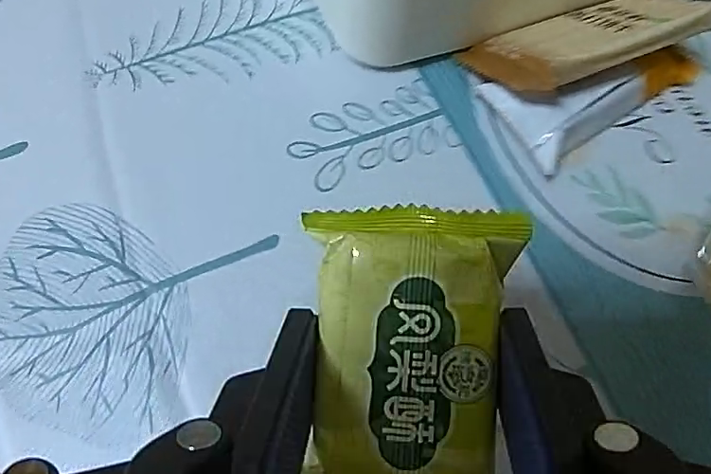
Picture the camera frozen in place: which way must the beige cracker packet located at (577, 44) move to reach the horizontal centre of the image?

left

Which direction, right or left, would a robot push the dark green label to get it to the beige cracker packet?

right

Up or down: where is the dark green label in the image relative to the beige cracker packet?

down

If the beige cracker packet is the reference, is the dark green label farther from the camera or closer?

closer

